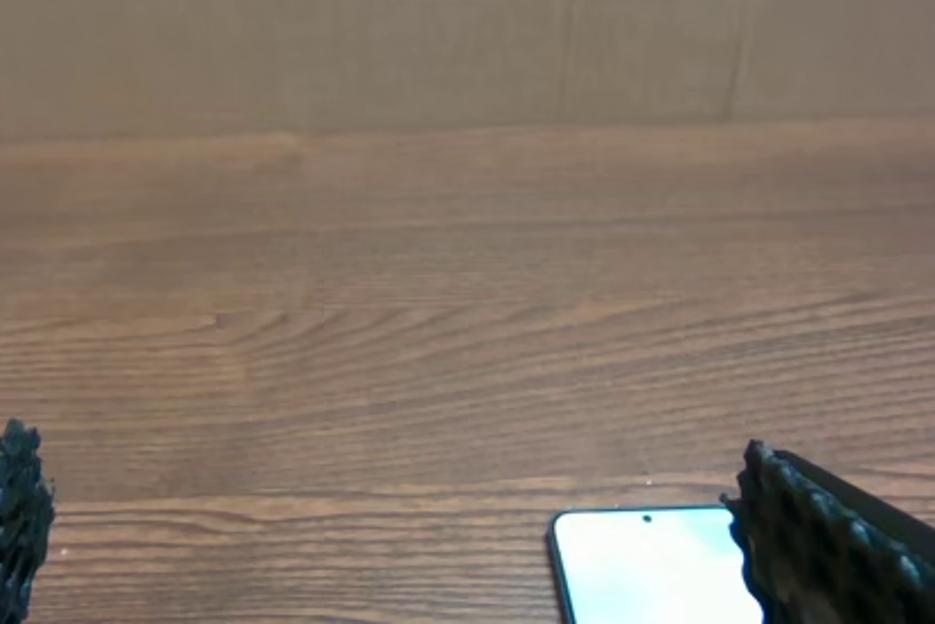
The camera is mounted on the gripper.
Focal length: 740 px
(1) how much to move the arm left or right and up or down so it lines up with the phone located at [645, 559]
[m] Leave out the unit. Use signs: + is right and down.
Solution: +0.091, +0.158
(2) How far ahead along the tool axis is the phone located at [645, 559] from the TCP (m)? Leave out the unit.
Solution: 0.115
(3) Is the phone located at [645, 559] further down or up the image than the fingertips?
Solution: down
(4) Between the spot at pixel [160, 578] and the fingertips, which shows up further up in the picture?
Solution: the fingertips
